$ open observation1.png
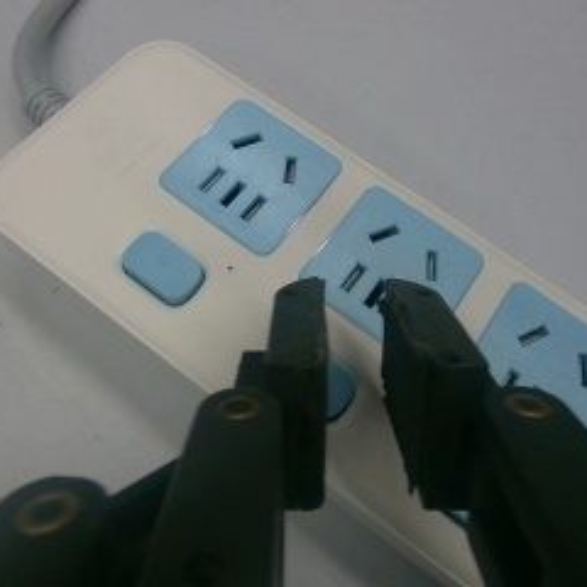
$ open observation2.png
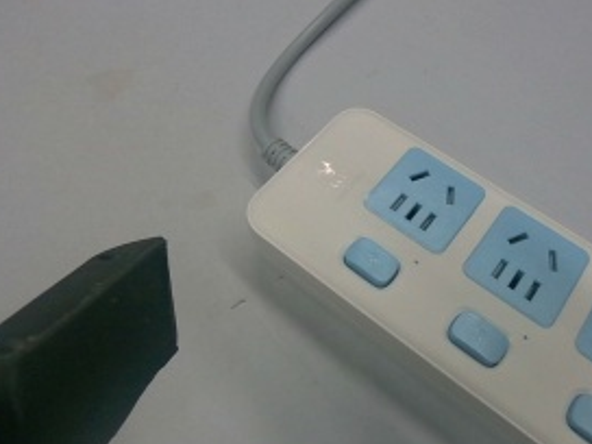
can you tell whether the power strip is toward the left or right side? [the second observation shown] right
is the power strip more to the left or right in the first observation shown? left
